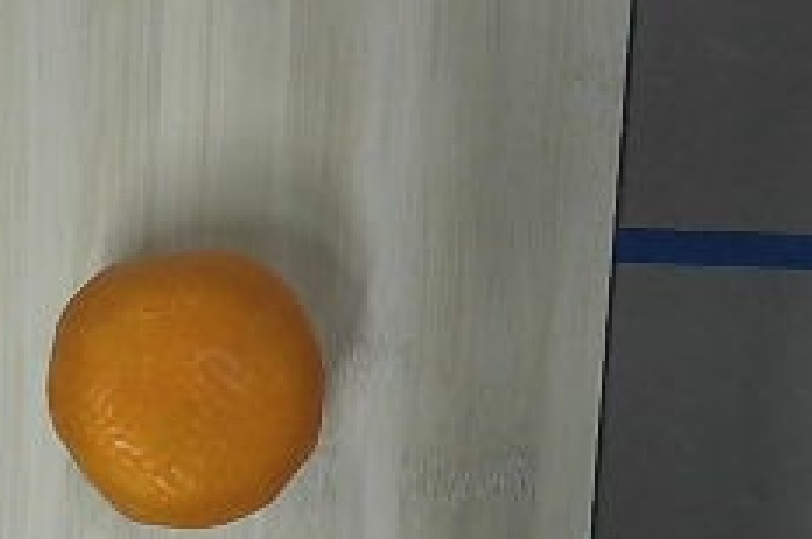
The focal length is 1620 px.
> Check whether the orange at (180, 386) measures more than 29 millimeters from side to side. Answer yes or no.
yes
> In this picture, how far from the camera is the orange at (180, 386)?
389 millimeters
